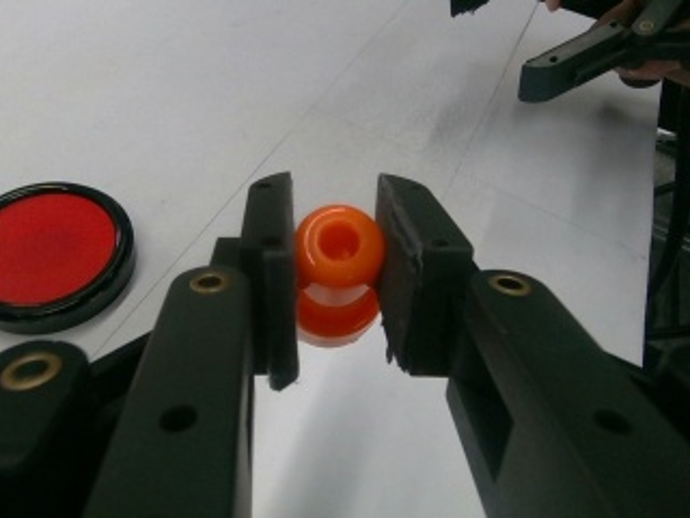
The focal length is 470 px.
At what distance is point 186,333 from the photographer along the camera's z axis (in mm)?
64

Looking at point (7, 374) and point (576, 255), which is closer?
point (7, 374)

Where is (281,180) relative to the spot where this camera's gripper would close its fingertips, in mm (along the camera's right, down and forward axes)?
(-10, -14, 1)

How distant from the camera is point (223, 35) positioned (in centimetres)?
30.3

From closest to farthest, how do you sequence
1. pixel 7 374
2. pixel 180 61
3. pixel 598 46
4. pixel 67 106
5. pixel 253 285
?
pixel 7 374 < pixel 253 285 < pixel 598 46 < pixel 67 106 < pixel 180 61

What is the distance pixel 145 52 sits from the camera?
0.913 feet

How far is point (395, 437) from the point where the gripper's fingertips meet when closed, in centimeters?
10.1

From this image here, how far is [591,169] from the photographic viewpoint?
0.964 ft

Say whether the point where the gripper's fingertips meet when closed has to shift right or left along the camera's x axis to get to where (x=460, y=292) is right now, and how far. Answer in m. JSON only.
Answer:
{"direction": "right", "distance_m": 0.026}

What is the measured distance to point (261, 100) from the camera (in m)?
0.272

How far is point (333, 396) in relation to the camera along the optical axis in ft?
0.590

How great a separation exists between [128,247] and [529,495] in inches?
6.77

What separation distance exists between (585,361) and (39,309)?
6.84 inches

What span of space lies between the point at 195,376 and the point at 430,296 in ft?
0.151

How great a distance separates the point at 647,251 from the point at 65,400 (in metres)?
0.285

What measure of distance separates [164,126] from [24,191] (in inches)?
3.22

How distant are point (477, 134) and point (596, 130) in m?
0.087

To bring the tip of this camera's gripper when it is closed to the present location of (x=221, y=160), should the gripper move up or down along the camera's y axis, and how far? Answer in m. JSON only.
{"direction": "up", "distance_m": 0.047}

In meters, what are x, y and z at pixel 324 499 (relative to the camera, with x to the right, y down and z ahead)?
(-0.007, 0.082, 0.159)

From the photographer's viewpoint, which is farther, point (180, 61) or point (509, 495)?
point (180, 61)

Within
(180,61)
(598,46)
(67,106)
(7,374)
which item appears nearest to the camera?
(7,374)

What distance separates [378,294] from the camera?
0.109 m

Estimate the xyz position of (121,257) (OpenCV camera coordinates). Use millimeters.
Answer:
(-90, 0, 181)

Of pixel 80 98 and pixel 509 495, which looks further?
pixel 80 98

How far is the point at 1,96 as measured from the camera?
0.769ft

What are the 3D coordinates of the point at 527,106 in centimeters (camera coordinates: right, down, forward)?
(11.9, -10.0, 32.0)

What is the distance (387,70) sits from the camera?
1.030 ft
